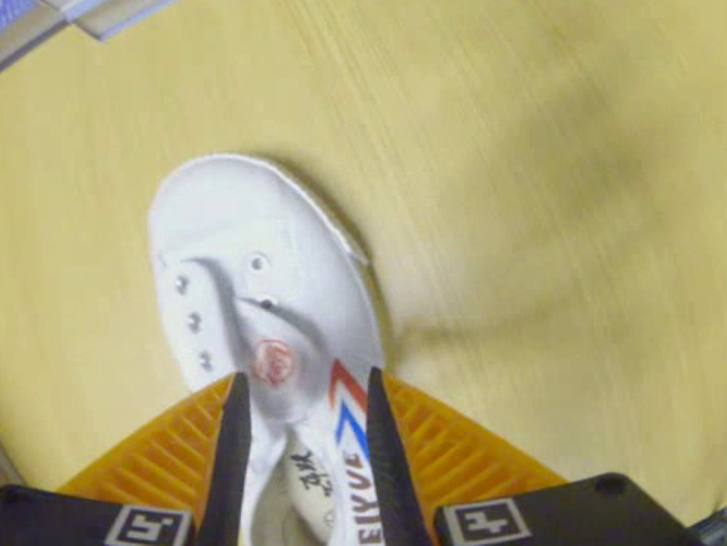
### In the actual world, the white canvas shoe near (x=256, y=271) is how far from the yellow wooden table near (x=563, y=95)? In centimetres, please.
17.5

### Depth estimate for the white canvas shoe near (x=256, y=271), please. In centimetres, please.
18.9

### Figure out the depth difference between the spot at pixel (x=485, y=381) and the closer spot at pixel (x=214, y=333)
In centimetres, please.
4.8

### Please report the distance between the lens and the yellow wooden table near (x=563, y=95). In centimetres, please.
21.2

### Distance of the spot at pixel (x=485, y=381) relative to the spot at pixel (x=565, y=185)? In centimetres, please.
11.4

